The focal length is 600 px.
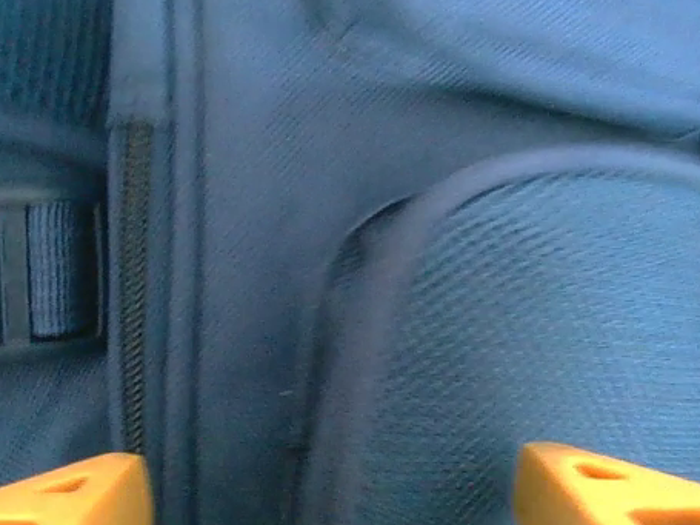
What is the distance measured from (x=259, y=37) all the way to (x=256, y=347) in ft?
0.169

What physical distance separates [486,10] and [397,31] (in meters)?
0.019

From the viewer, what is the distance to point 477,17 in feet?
0.360

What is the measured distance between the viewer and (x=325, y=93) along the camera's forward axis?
0.103 m

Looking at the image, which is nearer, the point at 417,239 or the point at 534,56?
the point at 417,239

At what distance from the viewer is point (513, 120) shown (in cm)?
12.0

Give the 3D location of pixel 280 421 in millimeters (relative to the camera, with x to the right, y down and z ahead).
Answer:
(-12, 27, 102)

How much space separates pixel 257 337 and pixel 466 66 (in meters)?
0.062

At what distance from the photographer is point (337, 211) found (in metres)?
0.105

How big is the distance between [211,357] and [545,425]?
0.056 metres

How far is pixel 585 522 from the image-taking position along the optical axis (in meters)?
0.071

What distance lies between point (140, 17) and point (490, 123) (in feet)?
0.218

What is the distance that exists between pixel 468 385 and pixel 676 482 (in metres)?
0.030

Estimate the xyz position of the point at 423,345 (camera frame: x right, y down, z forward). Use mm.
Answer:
(11, 13, 92)

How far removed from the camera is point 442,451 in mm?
93

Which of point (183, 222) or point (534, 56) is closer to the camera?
point (183, 222)

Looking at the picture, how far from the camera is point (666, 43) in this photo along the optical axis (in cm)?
13.0

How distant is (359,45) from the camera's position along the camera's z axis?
0.344 feet

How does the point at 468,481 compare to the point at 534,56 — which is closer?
the point at 468,481

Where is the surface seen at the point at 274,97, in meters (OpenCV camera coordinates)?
(-0.013, -0.027, 0.099)

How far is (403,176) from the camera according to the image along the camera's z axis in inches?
4.32
